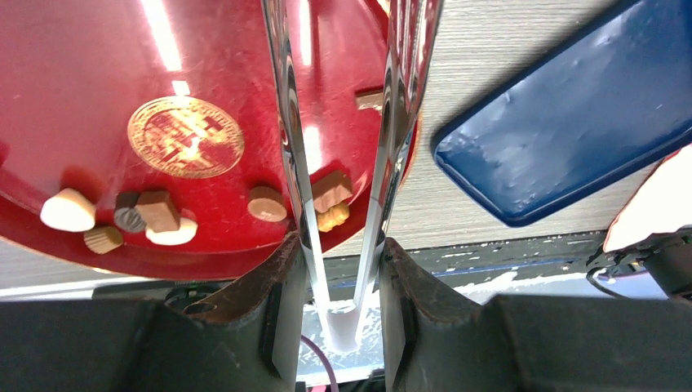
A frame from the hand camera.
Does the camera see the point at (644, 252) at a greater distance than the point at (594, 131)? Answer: yes
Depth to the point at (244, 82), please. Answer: Approximately 0.209 m.
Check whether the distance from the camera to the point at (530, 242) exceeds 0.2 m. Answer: yes
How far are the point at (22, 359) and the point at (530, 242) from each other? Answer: I get 0.474 m.
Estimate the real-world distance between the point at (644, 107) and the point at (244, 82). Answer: It's about 0.301 m.
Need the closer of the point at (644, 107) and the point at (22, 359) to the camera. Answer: Should be the point at (22, 359).
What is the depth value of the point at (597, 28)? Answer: Roughly 0.207 m.
